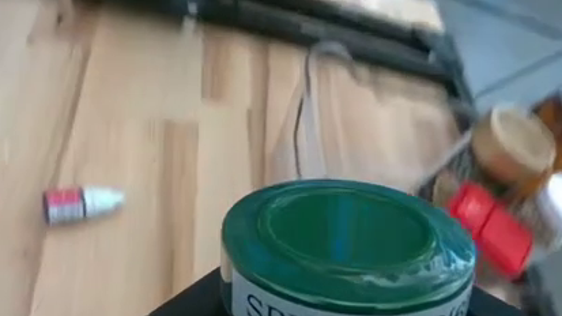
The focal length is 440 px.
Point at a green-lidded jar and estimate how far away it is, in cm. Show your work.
Pixel: (350, 258)
Edge pixels: (222, 277), (472, 277)
Size in the image = 472 − 222 = 250 px
Real size ≈ 4.1 cm
Depth = focal length × real size ÷ size in the image = 440 × 4.1 ÷ 250 = 7.2 cm
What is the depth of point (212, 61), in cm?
41.1
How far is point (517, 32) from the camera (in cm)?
278.2
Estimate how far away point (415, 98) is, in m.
0.503
